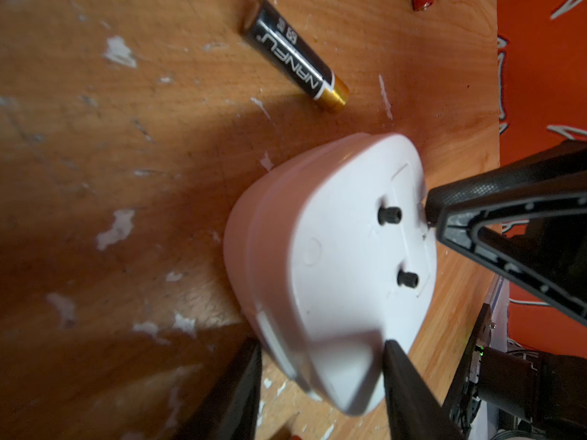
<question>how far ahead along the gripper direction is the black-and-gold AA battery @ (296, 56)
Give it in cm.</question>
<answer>5 cm</answer>
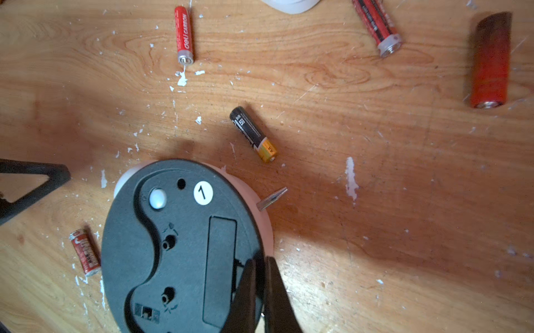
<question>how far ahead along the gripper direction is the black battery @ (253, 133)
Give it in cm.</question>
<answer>8 cm</answer>
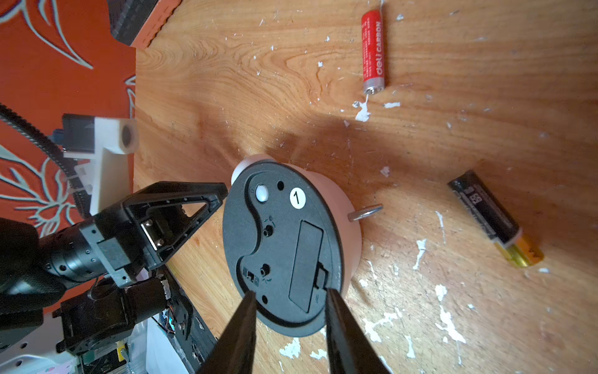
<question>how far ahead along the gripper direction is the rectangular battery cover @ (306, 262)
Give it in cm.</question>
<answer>4 cm</answer>
